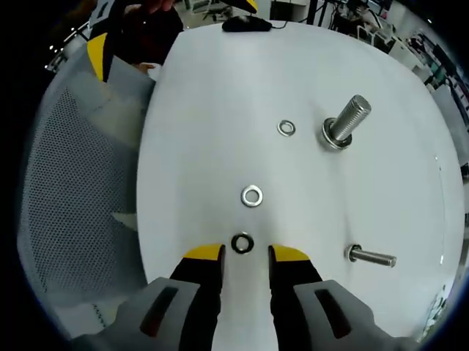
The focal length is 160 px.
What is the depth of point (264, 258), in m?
0.12
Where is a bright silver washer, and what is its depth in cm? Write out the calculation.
Location: (252, 195)
Endpoints: (252, 184), (252, 207)
Size in pixels = 207 - 184 = 23 px
Real size ~ 2.0 cm
Distance = focal length * real size / size in pixels = 160 * 2.0 / 23 = 13.9 cm
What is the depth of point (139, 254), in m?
0.14
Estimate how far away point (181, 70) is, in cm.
19.5
